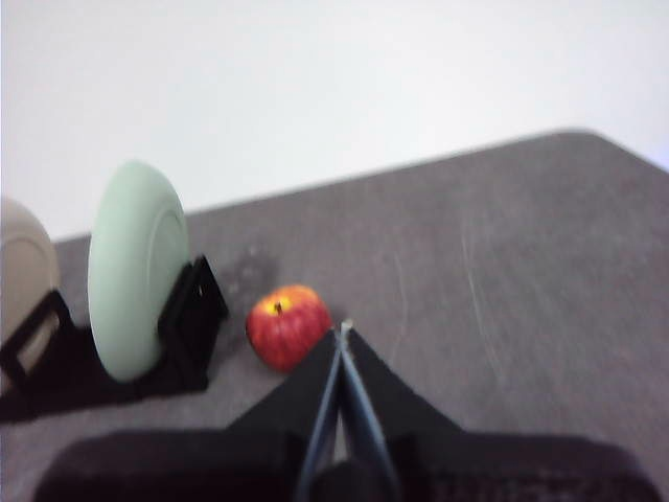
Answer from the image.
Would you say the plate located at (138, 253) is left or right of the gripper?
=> left
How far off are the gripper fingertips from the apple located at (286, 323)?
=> 26.7 centimeters
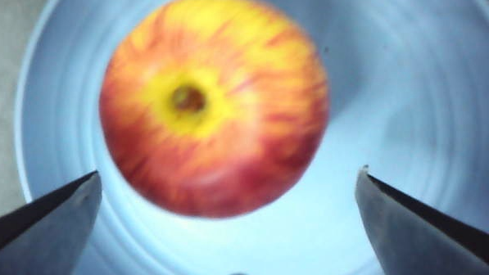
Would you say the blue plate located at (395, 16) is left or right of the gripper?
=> right
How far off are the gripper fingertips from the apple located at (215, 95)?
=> 4.8 centimeters
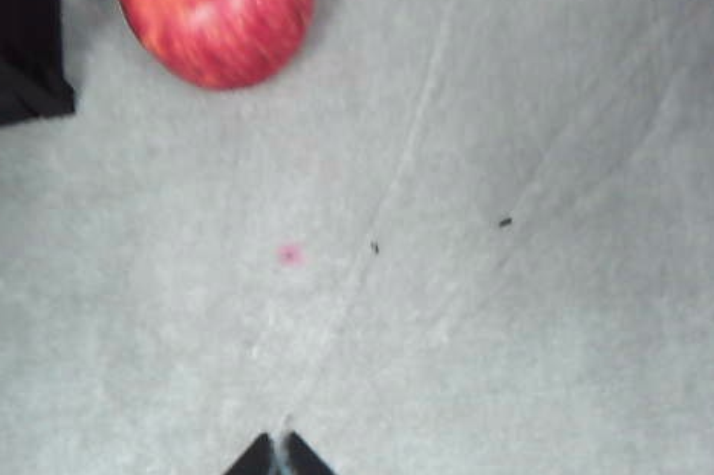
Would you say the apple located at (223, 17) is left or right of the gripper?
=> left
